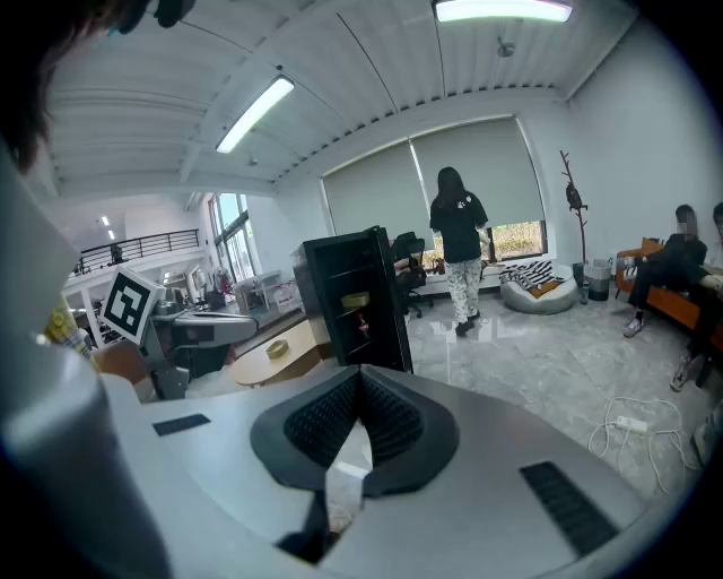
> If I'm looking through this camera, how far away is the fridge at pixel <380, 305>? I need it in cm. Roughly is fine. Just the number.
93
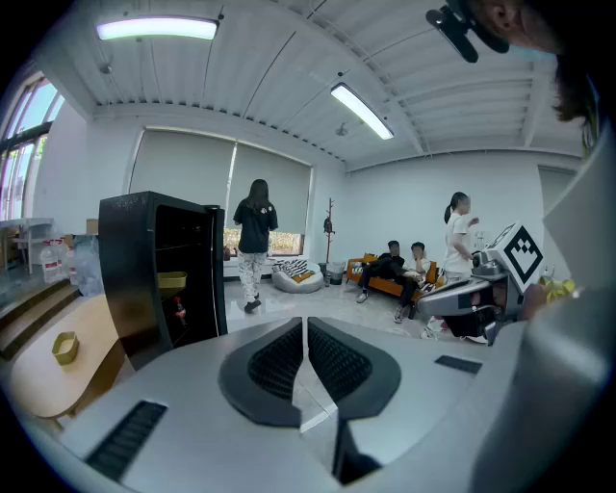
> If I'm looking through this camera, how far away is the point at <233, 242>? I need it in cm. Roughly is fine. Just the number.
251
